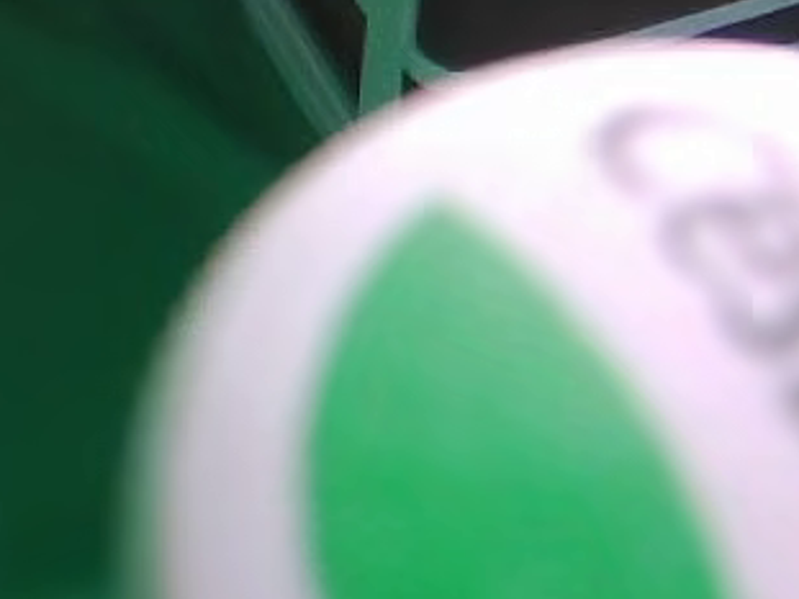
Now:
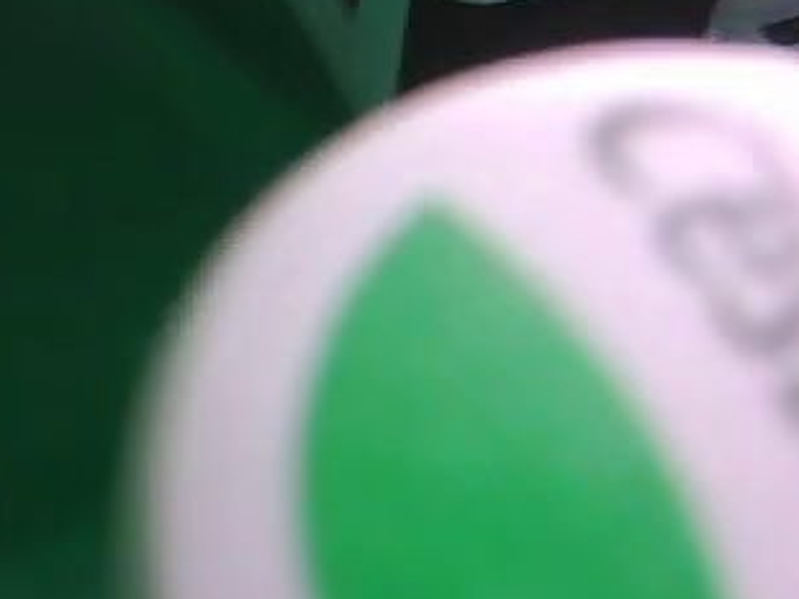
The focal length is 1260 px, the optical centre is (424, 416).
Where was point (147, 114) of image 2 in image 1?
[170, 208]
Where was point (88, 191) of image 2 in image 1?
[118, 278]
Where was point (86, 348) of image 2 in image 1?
[118, 417]
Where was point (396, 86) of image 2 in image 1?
hidden
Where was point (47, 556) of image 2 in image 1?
out of view
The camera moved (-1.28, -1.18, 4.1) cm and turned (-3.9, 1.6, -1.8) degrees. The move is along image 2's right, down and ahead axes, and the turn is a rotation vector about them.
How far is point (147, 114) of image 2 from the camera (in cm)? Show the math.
Match in image 1: (170, 208)
Lens distortion: small
Corrected for the turn = (170, 208) rotated by (3.9, -1.6, 1.8) degrees = (138, 109)
Disparity in x = 138 − 147 = -9 px, too small to triangulate
Estimated depth ≈ 46.7 cm
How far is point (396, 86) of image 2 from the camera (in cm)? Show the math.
Match in image 1: hidden, so can't triangulate
Estimated depth ≈ 44.5 cm
